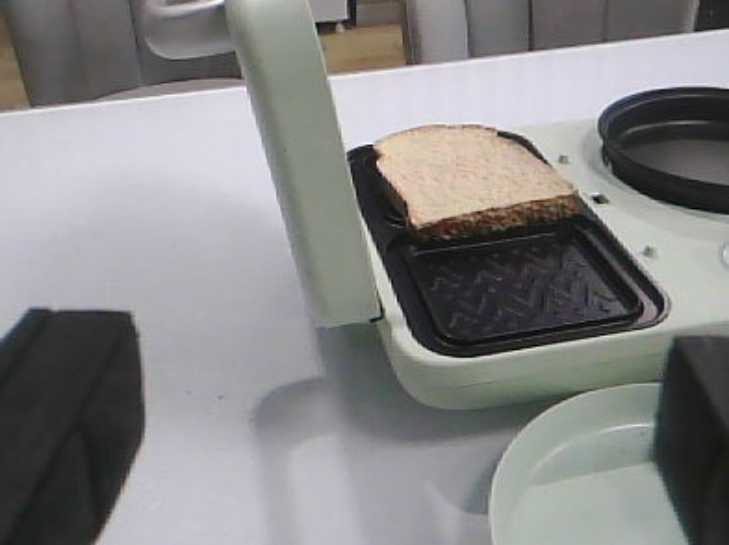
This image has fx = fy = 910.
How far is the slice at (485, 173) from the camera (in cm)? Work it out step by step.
Actual size ≈ 10.5 cm
Endpoints: (388, 193), (544, 162)
Size in pixels = √((544 − 388)² + (193 − 162)²) = 159 px
Depth = focal length × actual size ÷ size in pixels = 910 × 10.5 ÷ 159 = 60.1 cm
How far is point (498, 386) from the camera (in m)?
0.44
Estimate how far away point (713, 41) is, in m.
1.02
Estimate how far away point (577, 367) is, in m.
0.45
